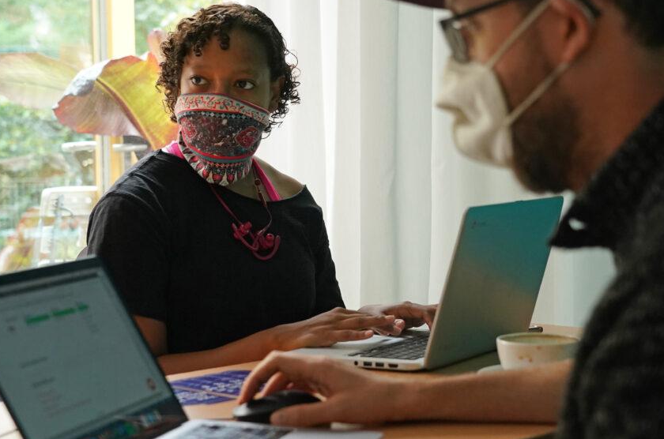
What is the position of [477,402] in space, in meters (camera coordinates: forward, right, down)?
(1.32, 0.18, 0.23)

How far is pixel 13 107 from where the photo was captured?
2879mm

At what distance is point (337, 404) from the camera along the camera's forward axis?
4.20 feet

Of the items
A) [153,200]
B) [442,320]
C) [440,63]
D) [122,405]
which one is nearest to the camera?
[122,405]

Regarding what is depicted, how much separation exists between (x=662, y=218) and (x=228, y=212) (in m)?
1.34

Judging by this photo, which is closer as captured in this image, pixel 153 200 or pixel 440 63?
pixel 153 200

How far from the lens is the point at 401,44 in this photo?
2.59m

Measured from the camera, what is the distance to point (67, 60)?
3.05 m

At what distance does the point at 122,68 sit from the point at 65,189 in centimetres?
61

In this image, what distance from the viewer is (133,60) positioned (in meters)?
2.58

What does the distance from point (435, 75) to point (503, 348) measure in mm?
1142

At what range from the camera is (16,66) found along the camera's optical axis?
287cm

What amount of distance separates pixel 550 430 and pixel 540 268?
0.59 meters

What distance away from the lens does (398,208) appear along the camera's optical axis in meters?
2.60

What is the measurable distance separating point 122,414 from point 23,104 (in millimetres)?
1860

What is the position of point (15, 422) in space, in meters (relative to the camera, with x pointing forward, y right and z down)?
(1.09, -0.32, 0.21)

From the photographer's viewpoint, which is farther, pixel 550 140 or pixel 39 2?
pixel 39 2

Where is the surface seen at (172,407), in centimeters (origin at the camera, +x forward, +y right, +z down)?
(131, -20, 23)

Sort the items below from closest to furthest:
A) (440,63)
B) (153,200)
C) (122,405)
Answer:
(122,405) → (153,200) → (440,63)

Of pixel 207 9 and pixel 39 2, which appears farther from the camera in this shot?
pixel 39 2

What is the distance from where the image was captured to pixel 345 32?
2.65 metres

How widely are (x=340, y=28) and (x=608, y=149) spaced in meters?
1.74

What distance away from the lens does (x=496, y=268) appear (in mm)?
1696
